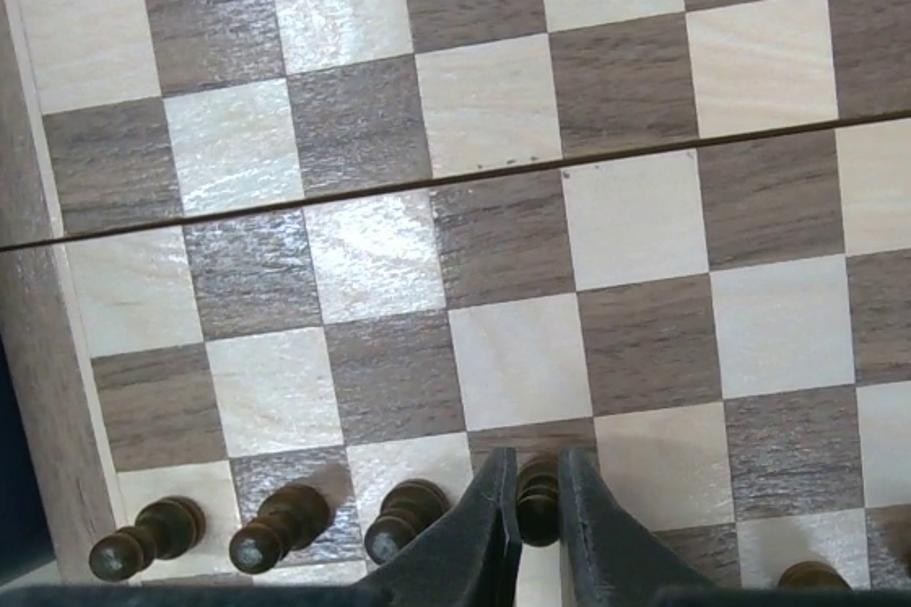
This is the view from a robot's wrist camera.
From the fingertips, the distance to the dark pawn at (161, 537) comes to nine centimetres.
